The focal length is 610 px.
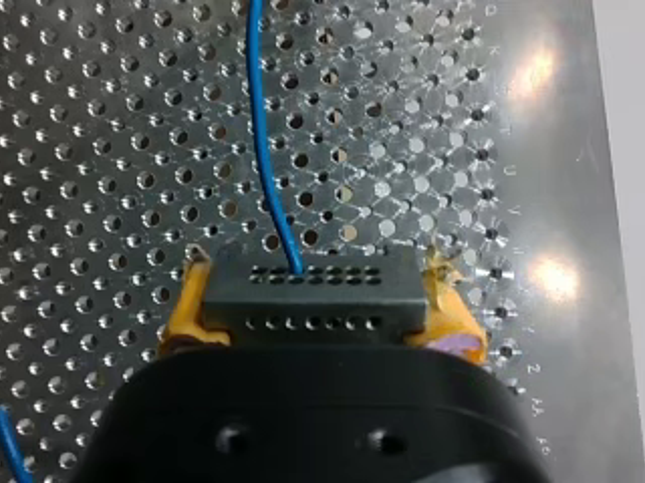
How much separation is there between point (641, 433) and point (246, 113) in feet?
0.87

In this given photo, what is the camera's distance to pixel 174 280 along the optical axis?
0.32 meters

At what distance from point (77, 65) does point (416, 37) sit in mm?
181

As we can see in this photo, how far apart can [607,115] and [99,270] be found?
280mm

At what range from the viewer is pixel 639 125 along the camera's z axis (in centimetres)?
32.5

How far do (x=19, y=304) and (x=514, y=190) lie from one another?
0.27 metres

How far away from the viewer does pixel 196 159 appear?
0.32 meters

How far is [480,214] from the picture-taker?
320 mm

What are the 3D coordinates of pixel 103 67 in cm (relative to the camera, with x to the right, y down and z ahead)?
(-11.8, -9.4, 33.1)

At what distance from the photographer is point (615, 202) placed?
1.050 ft

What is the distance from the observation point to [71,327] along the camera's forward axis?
324 mm

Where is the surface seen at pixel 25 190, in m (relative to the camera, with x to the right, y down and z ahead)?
(-0.158, -0.027, 0.324)

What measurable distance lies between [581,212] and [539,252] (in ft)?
0.10

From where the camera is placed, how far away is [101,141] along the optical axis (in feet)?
1.07

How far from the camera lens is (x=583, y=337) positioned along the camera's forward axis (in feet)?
1.05

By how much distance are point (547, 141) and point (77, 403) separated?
28.5 centimetres

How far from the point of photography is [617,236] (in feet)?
1.05

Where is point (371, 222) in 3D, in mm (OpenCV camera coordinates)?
(26, -10, 321)
